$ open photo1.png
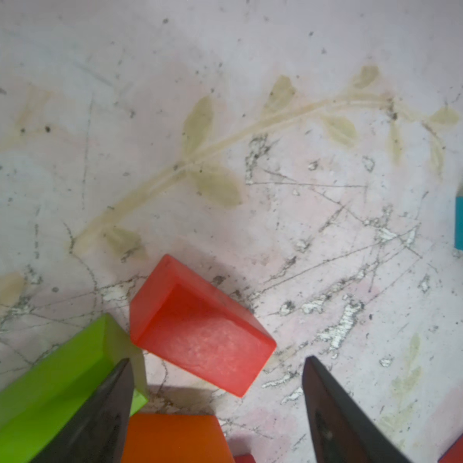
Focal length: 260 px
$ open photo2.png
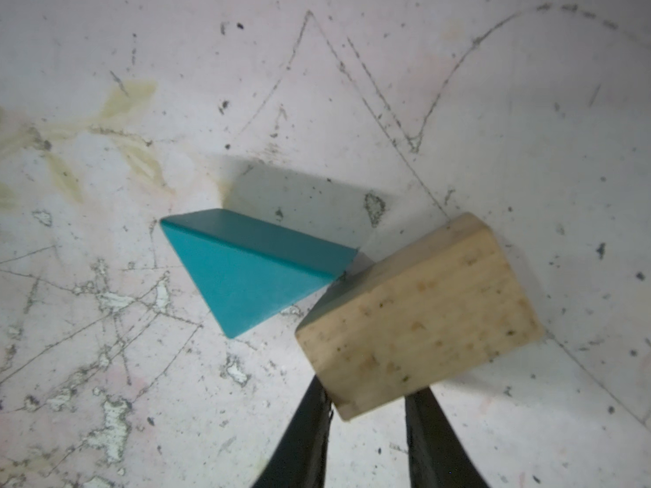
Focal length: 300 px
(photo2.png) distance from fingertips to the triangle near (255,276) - 0.05 meters
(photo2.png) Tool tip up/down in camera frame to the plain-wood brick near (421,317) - up
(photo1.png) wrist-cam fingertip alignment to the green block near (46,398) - left by 0.06 meters, down by 0.00 meters
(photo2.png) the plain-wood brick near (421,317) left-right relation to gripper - right
